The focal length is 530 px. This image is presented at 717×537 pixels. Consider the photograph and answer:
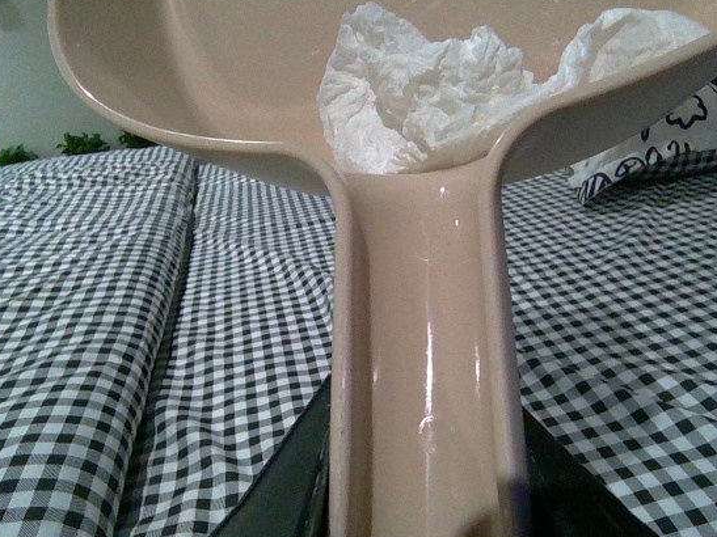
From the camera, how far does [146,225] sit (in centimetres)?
83.8

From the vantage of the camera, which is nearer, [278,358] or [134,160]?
[278,358]

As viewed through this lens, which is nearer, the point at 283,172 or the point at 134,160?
the point at 283,172

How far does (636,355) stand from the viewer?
47.9 cm

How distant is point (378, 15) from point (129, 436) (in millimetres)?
382

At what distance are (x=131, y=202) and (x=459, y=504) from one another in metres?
1.029

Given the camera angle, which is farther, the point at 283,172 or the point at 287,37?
the point at 287,37

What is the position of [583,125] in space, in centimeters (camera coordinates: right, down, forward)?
(4.1, -2.6, 9.4)

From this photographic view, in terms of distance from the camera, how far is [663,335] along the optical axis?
497mm

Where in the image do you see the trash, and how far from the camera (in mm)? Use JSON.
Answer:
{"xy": [434, 81], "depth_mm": 143}

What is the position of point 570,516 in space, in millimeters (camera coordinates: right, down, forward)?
(28, 33, 68)

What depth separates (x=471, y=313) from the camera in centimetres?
8.6

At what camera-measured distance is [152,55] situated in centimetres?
19.7

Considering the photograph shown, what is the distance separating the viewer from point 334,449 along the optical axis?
0.073 m

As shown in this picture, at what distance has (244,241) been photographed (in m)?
0.928

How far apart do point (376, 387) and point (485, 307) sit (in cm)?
2.2

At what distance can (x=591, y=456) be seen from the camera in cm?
38.9

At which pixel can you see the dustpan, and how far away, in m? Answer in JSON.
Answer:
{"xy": [219, 53], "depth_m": 0.205}

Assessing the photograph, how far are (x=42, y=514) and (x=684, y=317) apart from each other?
56.9cm
